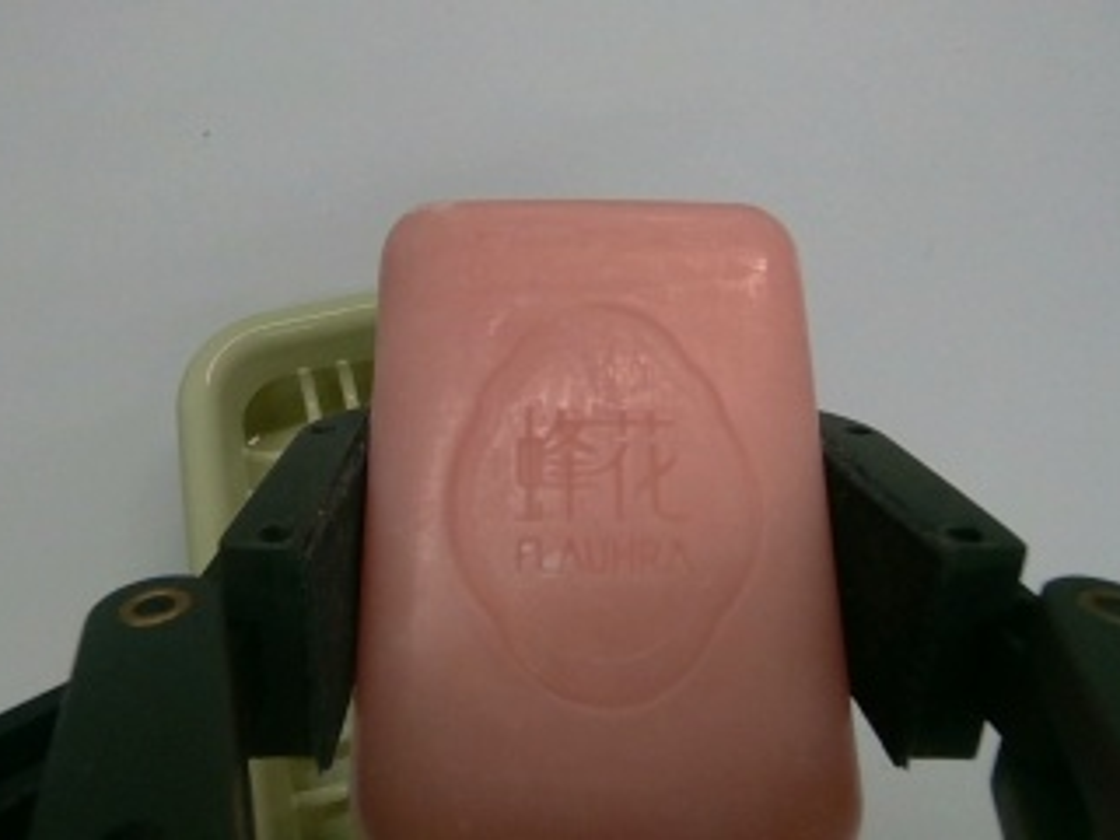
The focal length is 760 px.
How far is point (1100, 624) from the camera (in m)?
0.061
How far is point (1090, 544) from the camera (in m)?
0.178
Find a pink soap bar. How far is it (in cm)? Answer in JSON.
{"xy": [600, 666], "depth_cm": 6.7}
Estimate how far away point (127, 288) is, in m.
0.202
